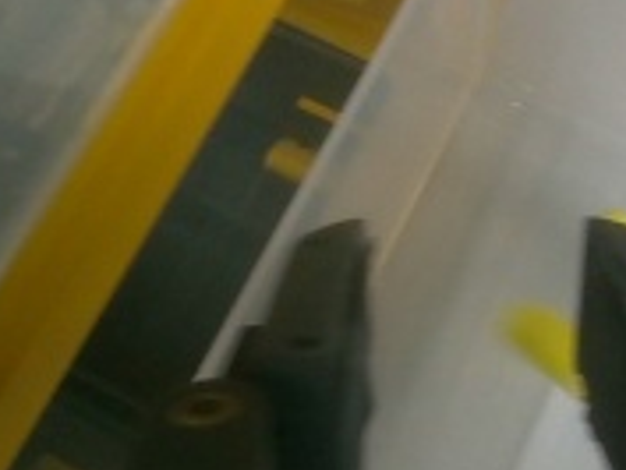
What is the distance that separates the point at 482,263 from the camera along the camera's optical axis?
196 mm

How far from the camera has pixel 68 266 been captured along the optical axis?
0.090m

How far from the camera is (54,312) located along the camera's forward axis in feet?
0.294

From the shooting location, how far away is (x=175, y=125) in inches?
3.76

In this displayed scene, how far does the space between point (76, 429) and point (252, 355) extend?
13.2cm

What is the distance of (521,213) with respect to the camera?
0.198m

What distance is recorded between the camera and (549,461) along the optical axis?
0.593 feet

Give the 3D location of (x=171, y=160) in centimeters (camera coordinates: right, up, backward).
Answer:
(-1.7, 0.9, -9.7)

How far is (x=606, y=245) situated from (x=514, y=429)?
10.5 cm

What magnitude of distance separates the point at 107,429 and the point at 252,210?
64mm

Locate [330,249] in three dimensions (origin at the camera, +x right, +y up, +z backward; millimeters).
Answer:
(2, -2, -96)

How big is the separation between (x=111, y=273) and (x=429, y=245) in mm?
118

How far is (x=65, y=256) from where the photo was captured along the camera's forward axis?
89 mm

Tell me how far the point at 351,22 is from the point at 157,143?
10.7cm

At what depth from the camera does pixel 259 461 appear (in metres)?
0.064

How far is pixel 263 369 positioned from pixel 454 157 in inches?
5.59

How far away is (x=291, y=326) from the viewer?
0.263 feet

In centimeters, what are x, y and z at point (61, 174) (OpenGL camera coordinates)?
(-2.8, 0.7, -8.9)
